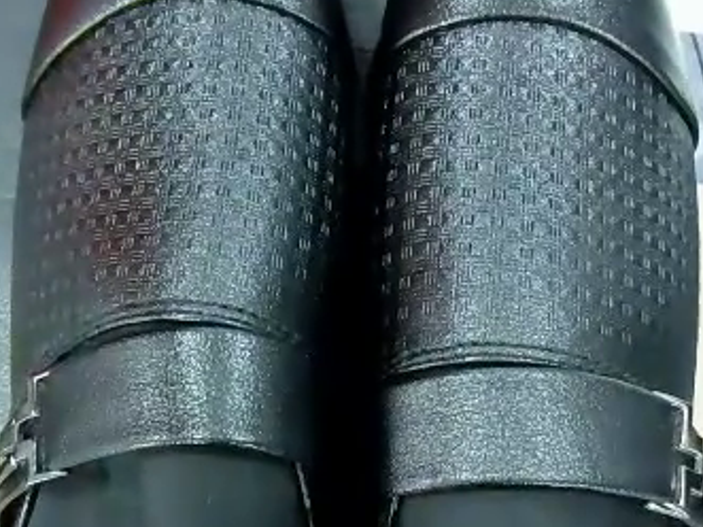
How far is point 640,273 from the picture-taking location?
12.5 centimetres

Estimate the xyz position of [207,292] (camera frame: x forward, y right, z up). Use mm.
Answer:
(120, -23, -4)

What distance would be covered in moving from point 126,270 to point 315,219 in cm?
3.4

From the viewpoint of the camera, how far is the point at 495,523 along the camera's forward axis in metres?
0.107

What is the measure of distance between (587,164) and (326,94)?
0.049 meters

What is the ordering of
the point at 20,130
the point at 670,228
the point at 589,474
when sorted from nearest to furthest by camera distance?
the point at 589,474 < the point at 670,228 < the point at 20,130

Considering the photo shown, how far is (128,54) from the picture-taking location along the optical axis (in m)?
0.131

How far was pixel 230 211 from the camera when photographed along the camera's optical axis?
12.5 centimetres

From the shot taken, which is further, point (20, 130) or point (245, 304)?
point (20, 130)

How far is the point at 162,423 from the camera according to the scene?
0.111 meters

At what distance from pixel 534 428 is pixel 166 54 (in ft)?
0.289

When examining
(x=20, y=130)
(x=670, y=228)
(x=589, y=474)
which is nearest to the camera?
(x=589, y=474)

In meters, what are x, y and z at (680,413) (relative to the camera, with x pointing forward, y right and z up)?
(0.120, 0.056, -0.024)

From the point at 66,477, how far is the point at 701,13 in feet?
1.064

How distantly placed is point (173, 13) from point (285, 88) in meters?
0.025

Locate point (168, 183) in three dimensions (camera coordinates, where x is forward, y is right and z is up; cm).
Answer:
(12.5, -3.0, 1.4)

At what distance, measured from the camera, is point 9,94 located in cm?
20.3

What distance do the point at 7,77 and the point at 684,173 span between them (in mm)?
178

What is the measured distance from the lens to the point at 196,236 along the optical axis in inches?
4.83

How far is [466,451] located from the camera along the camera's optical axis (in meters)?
0.114

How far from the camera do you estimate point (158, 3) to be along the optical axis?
132mm

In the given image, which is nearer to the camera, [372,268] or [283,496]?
[283,496]
